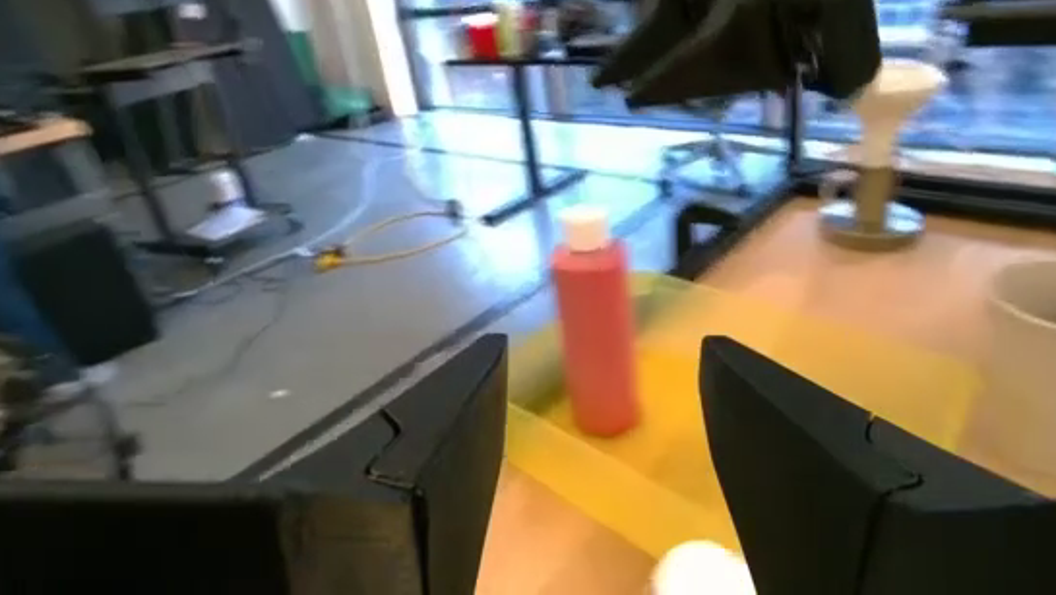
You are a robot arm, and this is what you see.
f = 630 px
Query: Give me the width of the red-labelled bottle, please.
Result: 0.047 m
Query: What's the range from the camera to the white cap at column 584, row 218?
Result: 0.388 m
